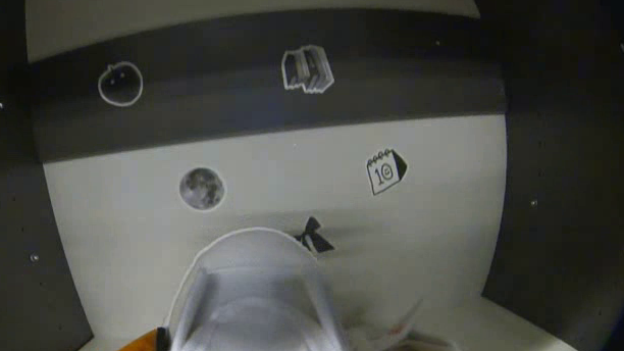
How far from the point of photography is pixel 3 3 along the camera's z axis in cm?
15.4

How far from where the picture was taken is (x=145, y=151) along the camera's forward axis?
0.740ft

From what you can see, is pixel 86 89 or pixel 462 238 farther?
pixel 462 238

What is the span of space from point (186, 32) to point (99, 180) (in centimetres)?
15.5

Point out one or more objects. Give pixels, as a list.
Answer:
- shelf [528,338]
- white shoe [253,328]

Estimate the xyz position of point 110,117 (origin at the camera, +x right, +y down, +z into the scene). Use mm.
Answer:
(-153, -54, 216)

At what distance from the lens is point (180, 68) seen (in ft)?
0.72

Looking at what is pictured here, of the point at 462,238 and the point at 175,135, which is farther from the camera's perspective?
the point at 462,238

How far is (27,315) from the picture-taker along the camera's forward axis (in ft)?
0.55

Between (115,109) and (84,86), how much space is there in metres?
0.04

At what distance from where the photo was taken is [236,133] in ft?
0.77

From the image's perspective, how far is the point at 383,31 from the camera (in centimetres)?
25.0

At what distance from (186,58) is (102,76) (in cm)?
7.2

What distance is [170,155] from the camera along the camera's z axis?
0.23 metres

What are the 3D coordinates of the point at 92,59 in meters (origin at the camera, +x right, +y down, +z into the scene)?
(-0.167, -0.113, 0.205)

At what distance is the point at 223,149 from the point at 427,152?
0.17m

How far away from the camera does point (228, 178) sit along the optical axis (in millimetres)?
242

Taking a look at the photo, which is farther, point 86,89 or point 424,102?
point 424,102
